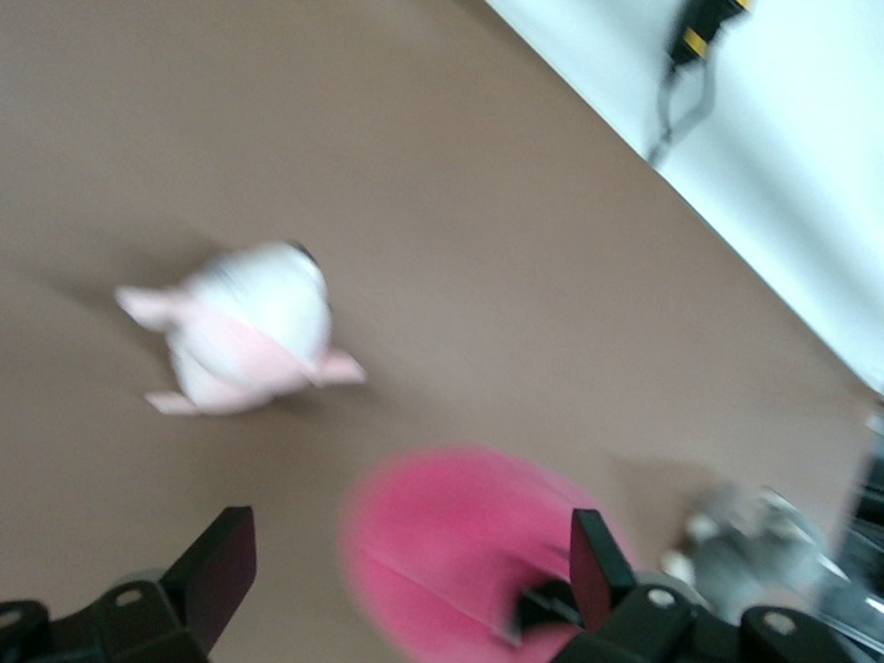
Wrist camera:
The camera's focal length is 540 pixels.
To point directly at the pink toy located at (246, 323), which way does the arm need to shift in the wrist camera view, upward or downward?

up

Where does the pink toy located at (246, 323) sit, left or right, with respect to the gripper?

left

find the forward offset of the pink toy located at (246, 323) from the fingertips along the approach axis
Answer in centimetres.

20 cm

